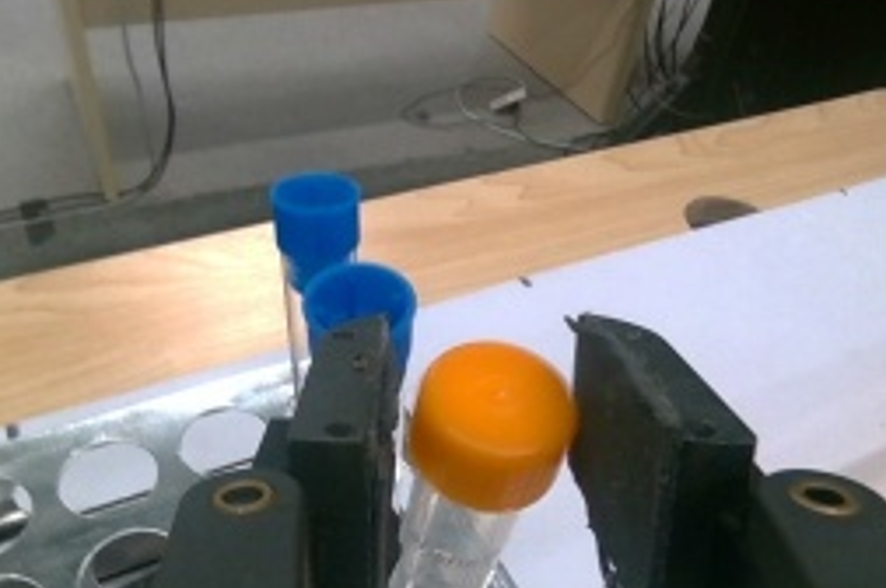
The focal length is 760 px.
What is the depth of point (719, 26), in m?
1.29
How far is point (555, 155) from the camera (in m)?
1.74
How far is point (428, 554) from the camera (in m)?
0.10
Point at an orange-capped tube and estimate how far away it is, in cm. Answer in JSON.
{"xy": [492, 432], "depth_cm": 9.3}
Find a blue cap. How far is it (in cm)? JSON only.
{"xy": [316, 197], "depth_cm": 14.0}
